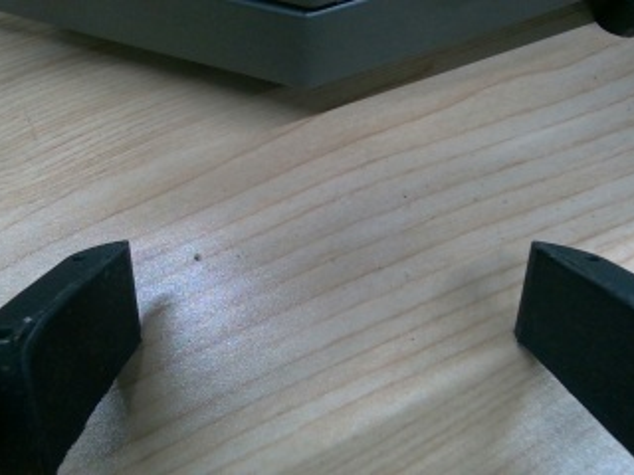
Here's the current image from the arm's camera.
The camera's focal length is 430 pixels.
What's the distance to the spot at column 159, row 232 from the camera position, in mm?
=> It's about 130 millimetres away.
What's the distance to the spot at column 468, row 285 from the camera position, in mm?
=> It's about 142 millimetres away.
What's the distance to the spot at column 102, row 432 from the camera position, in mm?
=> It's about 91 millimetres away.
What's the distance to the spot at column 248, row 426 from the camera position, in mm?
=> It's about 108 millimetres away.
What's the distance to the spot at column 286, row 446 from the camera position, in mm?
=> It's about 106 millimetres away.
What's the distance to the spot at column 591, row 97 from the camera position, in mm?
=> It's about 172 millimetres away.
